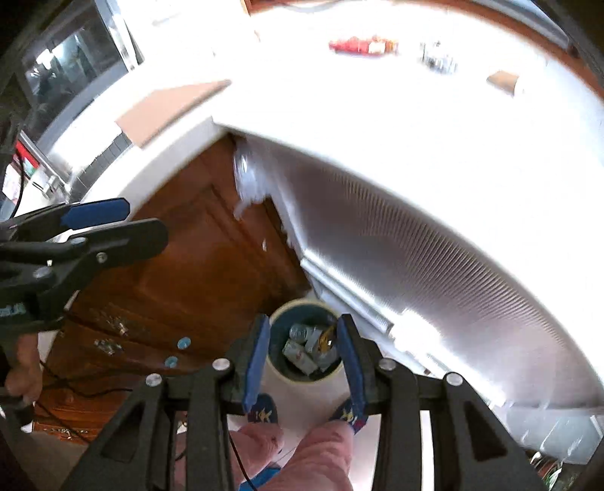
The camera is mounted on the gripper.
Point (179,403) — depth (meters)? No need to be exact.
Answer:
0.06 meters.
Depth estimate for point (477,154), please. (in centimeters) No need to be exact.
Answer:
12 centimeters.
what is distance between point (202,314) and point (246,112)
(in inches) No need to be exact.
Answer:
16 inches.
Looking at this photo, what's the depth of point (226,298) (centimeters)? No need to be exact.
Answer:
49 centimeters.
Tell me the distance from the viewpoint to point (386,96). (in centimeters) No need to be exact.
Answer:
17 centimeters.
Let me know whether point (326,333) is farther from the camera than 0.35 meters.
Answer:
Yep.
